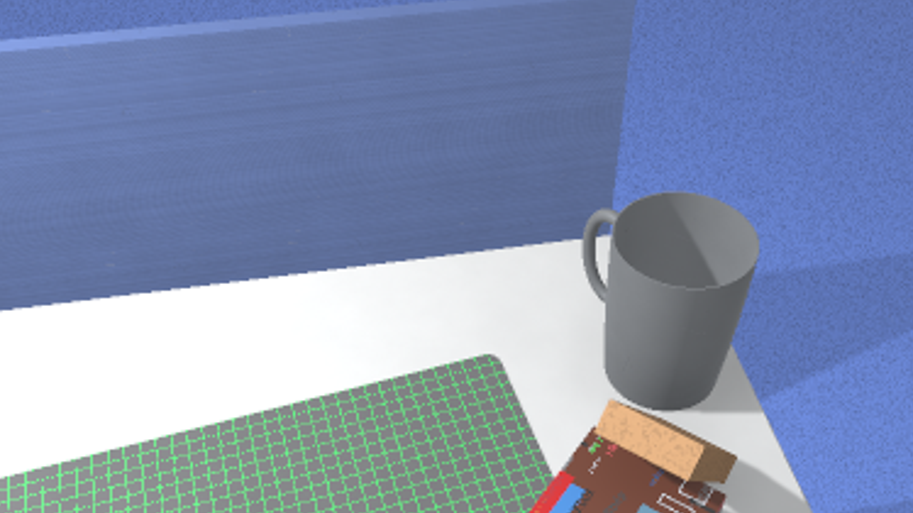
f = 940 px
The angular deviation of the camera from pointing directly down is 47 deg.
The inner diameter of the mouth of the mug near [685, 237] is 95 mm.
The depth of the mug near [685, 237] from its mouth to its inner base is 127 mm.
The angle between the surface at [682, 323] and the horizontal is 89 deg.
